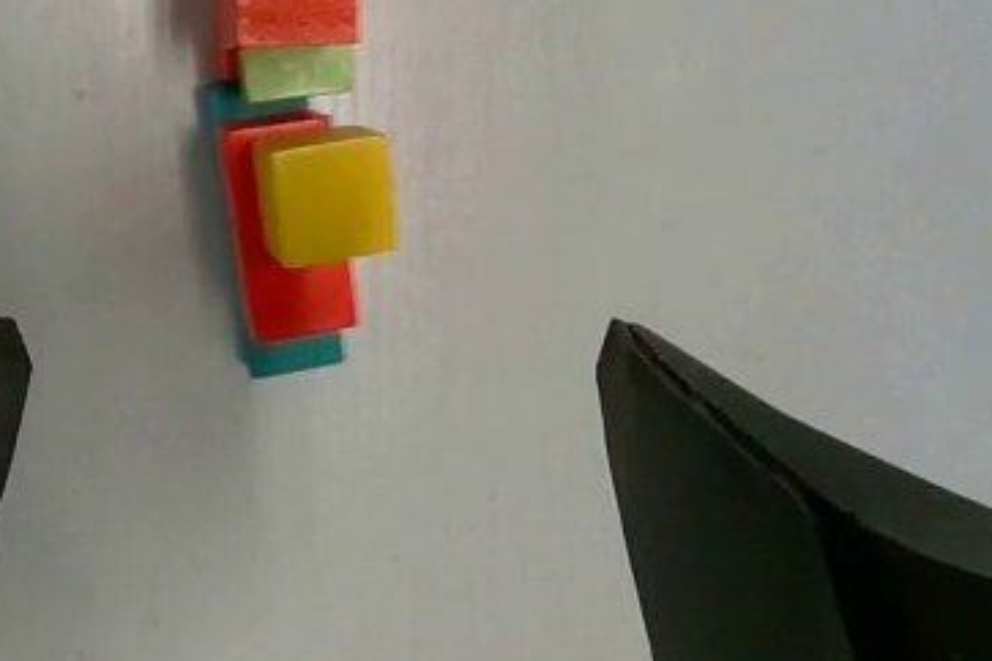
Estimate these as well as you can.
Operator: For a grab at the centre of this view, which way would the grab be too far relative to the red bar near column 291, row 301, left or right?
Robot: right
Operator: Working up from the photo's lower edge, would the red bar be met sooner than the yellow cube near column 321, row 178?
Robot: yes
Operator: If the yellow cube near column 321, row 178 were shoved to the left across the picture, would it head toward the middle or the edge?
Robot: the edge
